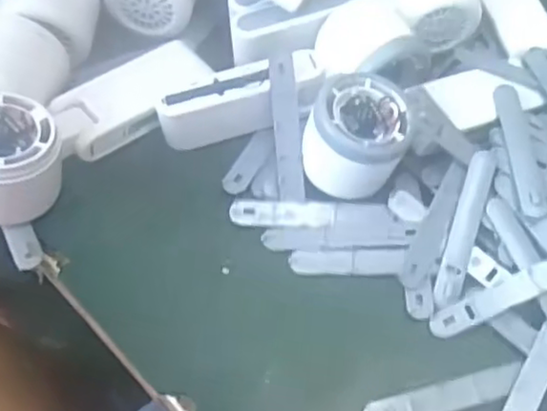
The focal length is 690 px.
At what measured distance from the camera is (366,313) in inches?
14.78

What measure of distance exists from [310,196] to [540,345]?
0.152m

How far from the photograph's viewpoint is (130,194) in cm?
41.2

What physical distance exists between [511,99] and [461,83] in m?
0.032

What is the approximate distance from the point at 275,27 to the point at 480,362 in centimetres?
23.2

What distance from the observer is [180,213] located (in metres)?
0.407

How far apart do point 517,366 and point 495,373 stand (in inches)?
0.49

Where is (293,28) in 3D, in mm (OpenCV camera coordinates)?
(12, -108, 418)

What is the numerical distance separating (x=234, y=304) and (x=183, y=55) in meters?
0.170

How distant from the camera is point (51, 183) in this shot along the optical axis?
15.84 inches

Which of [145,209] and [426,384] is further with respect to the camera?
[145,209]

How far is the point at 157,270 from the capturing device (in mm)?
392

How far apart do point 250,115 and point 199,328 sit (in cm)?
12.8

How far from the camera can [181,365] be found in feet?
1.184

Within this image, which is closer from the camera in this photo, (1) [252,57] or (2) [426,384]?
(2) [426,384]

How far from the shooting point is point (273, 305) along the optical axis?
0.377 m

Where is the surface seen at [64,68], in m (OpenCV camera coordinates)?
(-0.128, -0.084, 0.426)

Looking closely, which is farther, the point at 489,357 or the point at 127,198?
the point at 127,198

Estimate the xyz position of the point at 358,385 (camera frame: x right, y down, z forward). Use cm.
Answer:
(4.5, 9.5, 36.1)

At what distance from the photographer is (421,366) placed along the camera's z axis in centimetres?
36.3

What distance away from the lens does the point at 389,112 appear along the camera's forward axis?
1.283ft
